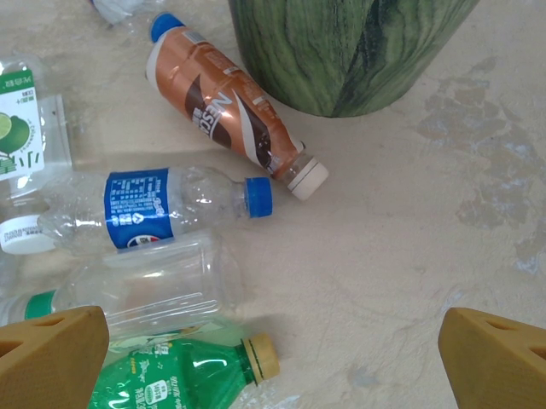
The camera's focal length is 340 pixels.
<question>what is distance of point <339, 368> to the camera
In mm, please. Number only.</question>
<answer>245</answer>
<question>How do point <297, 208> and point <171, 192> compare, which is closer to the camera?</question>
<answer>point <171, 192></answer>
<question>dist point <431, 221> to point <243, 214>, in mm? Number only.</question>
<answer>156</answer>
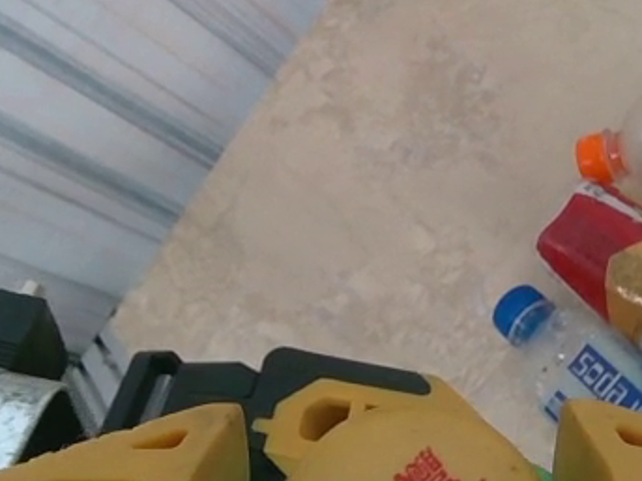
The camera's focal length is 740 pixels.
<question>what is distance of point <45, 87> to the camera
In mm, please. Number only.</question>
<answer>666</answer>
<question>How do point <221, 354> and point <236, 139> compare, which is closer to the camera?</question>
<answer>point <221, 354></answer>
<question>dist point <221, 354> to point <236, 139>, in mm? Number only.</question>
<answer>208</answer>
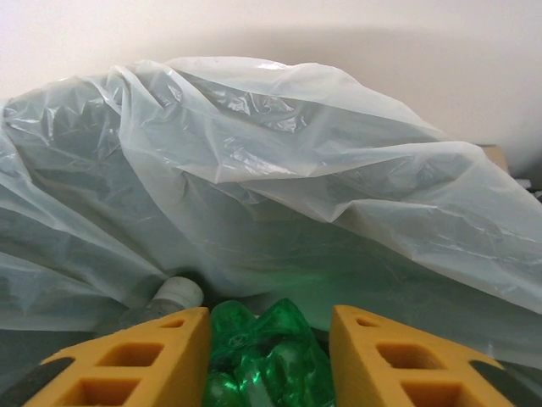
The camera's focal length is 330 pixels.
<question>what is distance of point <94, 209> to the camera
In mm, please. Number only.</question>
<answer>140</answer>
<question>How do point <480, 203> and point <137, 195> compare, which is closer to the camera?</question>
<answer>point <480, 203></answer>
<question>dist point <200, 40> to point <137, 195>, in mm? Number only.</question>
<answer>212</answer>
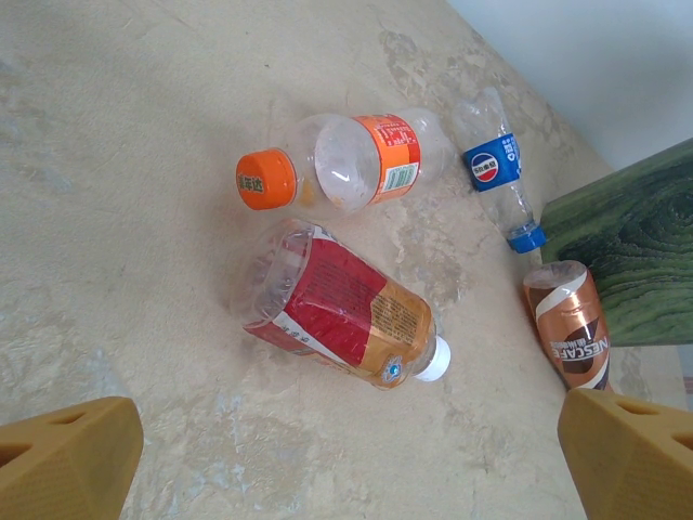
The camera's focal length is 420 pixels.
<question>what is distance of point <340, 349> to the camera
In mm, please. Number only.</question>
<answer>206</answer>
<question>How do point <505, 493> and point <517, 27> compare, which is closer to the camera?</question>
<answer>point <505, 493></answer>
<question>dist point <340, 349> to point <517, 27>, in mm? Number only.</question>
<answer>522</answer>
